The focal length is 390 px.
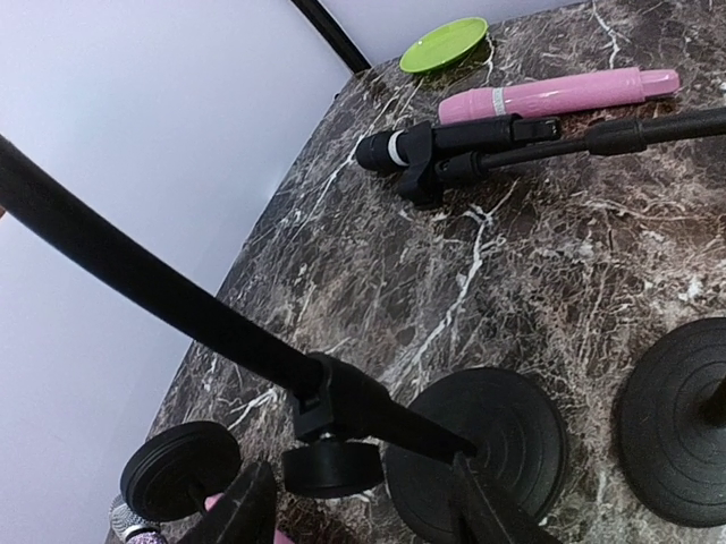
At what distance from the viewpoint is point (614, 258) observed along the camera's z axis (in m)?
0.213

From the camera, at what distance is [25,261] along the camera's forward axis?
1.192 ft

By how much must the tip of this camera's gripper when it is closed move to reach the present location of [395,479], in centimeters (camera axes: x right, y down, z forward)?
(2.3, 7.1, 12.1)

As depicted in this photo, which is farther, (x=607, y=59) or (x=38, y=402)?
(x=38, y=402)

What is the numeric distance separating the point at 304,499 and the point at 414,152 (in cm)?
31.0

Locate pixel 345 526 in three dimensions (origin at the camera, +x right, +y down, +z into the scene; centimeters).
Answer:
(-0.6, 17.3, 22.7)

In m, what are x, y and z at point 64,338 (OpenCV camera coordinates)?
(-0.373, 0.083, 0.400)

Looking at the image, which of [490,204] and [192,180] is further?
[192,180]

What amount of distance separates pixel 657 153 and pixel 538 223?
116 mm

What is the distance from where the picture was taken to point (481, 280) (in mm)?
274

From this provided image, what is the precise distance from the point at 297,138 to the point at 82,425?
0.575 m

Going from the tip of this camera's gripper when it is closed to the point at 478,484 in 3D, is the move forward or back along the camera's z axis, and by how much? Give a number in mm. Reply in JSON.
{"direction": "back", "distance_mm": 20}

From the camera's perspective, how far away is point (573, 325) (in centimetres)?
21.1

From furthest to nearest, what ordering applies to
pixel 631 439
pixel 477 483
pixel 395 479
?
1. pixel 395 479
2. pixel 631 439
3. pixel 477 483

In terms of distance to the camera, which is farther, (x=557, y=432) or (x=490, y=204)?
(x=490, y=204)

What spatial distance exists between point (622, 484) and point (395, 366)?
17.7 cm

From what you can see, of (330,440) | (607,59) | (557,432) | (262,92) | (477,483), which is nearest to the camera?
(477,483)

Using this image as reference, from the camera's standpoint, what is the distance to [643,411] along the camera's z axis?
145mm

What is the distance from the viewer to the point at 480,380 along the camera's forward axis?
21.7cm

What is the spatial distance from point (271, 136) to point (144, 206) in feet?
0.817

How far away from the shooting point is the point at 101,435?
0.427 m

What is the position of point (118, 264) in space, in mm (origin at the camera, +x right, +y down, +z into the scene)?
(-52, -2, 75)

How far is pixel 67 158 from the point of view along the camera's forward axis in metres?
0.395

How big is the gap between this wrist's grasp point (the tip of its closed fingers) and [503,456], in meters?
0.125

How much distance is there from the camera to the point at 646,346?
0.174 meters

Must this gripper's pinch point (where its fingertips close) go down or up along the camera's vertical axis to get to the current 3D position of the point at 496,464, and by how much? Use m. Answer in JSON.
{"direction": "down", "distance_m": 0.047}

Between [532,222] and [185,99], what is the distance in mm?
507
